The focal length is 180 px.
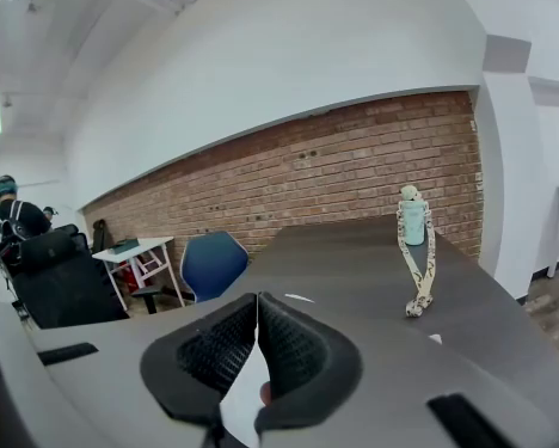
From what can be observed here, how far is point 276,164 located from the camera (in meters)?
1.262

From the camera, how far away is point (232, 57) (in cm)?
94.8

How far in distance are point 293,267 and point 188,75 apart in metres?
1.624

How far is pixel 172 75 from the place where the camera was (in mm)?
1094

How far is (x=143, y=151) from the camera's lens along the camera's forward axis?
4.619 feet

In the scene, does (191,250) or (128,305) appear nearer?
(191,250)

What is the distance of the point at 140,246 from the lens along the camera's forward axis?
1589mm

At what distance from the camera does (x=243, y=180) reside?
137.8 centimetres

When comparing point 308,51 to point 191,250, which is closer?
point 308,51

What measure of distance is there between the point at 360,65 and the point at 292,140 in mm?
650

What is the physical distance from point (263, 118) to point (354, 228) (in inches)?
35.09

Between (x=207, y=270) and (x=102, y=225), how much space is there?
267.7 centimetres

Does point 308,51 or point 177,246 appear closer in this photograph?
point 308,51

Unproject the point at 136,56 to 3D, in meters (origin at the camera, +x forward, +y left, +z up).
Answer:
(1.106, 1.524, 1.830)

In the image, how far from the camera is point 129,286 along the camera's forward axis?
7.055 ft

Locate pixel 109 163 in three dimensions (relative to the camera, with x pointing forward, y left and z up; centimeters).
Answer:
(164.3, 219.7, 75.6)

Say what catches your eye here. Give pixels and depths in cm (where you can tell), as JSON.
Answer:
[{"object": "beaded strap", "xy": [407, 262], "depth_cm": 59.0}, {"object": "small white table", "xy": [140, 256]}, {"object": "black office chair", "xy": [67, 280]}]

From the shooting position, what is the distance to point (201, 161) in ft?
4.702
